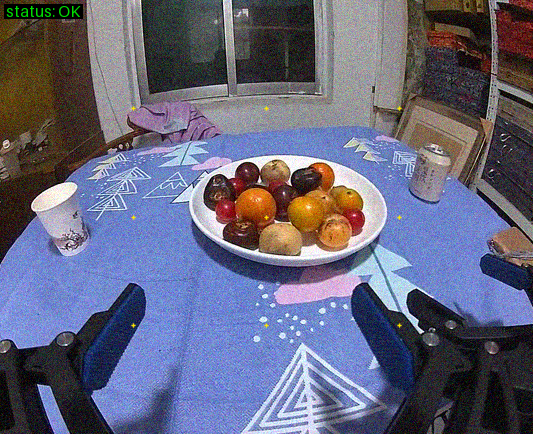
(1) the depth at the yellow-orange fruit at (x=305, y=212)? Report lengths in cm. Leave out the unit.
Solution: 25.8
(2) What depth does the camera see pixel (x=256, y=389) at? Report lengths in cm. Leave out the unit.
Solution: 15.7
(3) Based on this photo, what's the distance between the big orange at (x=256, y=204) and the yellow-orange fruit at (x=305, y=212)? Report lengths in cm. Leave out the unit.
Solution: 5.7
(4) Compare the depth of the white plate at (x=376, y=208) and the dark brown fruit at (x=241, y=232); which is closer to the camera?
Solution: dark brown fruit
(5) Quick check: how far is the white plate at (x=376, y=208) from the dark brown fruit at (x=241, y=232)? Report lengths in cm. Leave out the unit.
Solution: 18.0
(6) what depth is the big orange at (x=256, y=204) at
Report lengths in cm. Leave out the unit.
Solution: 27.8
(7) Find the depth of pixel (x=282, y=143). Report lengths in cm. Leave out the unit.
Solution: 56.7
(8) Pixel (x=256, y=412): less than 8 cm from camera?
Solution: No.
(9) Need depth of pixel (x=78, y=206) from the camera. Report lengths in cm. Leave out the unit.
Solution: 25.9
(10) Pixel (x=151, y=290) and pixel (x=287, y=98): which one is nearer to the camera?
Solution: pixel (x=151, y=290)
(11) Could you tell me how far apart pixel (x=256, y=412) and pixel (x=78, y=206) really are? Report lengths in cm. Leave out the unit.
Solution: 30.6
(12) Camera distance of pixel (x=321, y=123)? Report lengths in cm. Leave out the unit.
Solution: 144.0
